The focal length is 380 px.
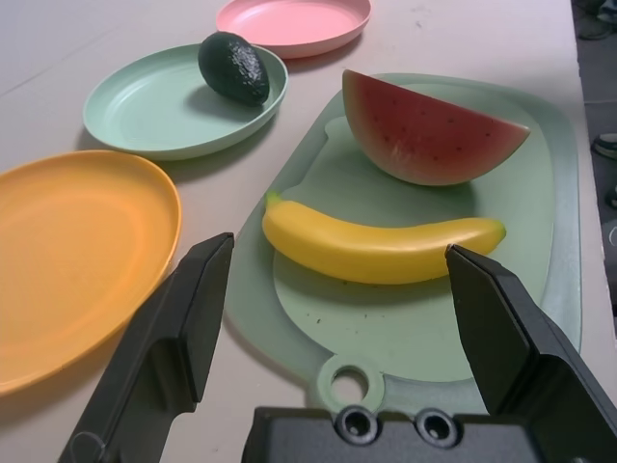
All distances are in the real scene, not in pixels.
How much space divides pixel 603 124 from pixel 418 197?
1.75m

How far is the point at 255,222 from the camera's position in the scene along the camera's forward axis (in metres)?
0.27

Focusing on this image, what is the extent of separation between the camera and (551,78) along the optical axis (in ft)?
1.21

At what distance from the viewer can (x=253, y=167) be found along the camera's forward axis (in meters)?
0.31

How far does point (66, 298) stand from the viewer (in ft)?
0.76

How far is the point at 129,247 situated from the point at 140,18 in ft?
1.44

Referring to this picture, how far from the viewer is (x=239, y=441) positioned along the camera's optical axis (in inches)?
6.94

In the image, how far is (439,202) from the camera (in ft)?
0.87

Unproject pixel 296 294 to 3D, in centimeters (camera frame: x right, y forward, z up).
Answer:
(-0.7, 22.1, -3.5)

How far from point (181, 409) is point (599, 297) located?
227mm

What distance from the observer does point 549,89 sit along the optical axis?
35.6cm

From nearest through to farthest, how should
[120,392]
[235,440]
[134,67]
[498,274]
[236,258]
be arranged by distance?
[120,392] → [498,274] → [235,440] → [236,258] → [134,67]

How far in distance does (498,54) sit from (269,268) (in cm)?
36.3

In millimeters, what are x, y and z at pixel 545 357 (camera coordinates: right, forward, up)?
(48, 77, -25)

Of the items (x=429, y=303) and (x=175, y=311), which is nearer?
(x=175, y=311)

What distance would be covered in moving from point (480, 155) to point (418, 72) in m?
0.20

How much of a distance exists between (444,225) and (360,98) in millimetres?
115

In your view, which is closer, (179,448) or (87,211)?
(179,448)

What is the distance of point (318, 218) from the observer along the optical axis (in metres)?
0.22

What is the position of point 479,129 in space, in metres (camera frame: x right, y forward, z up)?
(0.105, 0.232, 0.064)

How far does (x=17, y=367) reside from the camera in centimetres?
19.9

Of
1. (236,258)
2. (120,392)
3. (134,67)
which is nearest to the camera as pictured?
(120,392)

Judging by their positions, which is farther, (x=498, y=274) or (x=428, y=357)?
(x=428, y=357)
